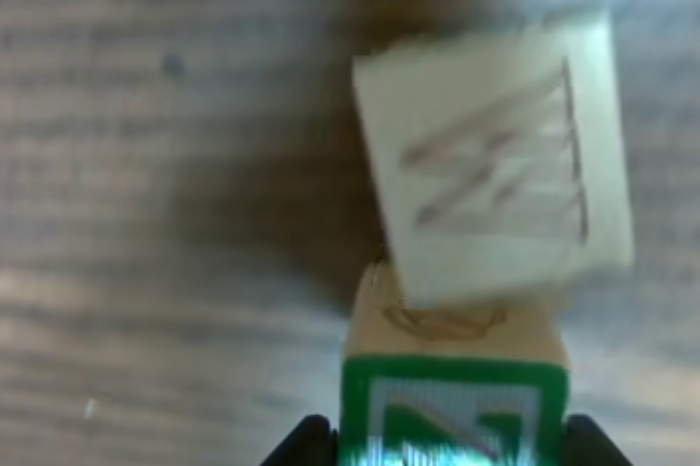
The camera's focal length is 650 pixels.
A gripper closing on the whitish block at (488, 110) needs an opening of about 2.9 cm.
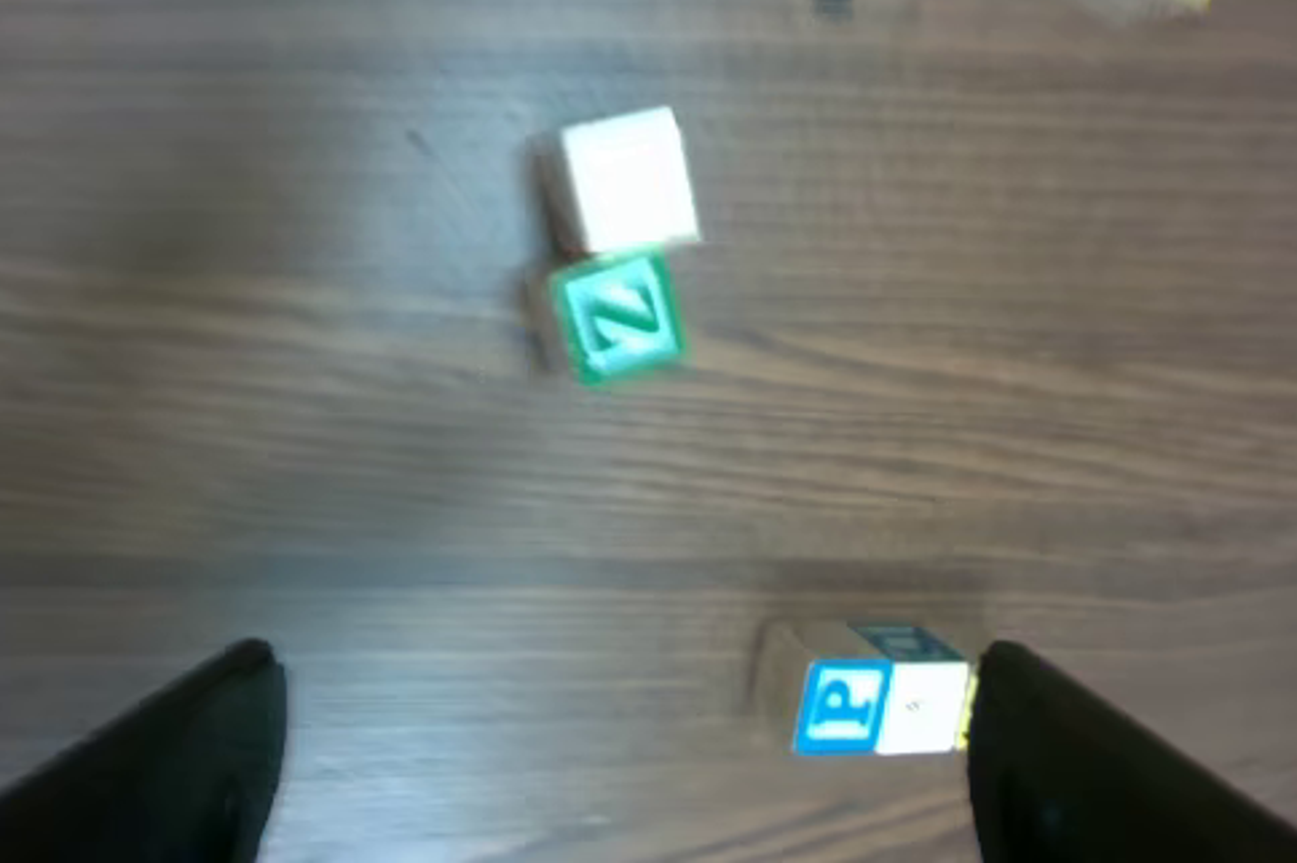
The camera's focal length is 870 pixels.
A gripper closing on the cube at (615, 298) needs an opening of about 3.0 cm.
